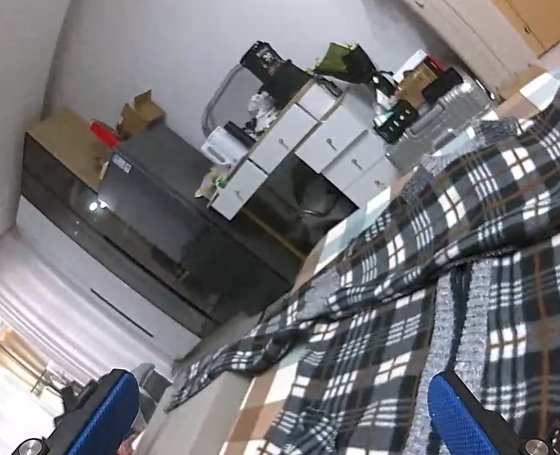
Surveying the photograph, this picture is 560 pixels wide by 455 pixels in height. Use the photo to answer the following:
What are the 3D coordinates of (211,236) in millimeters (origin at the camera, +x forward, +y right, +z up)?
(2116, -417, -50)

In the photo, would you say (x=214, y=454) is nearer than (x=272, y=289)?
Yes

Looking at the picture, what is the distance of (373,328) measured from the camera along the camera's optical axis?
14.48 inches

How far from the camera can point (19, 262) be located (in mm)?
2606

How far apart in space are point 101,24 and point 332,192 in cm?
203.2

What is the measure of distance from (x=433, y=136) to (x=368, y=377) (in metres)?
1.106

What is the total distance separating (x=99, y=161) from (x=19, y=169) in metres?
0.970

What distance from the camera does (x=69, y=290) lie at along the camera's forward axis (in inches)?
109.63

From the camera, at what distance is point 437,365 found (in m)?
0.243

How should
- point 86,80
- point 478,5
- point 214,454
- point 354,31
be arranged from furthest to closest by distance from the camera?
point 86,80, point 354,31, point 478,5, point 214,454

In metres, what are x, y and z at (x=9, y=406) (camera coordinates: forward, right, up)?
(1.847, -2.146, -1.301)

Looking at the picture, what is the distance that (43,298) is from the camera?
2587 mm

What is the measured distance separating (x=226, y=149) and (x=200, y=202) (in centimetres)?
41.0

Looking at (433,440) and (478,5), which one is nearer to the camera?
(433,440)

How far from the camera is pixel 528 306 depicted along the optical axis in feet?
0.688

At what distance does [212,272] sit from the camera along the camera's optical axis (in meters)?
2.288

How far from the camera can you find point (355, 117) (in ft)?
5.075

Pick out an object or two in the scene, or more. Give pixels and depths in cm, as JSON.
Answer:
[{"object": "dark cabinet", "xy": [162, 224], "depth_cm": 216.0}, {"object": "large shirt", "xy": [529, 275], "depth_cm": 22.7}]
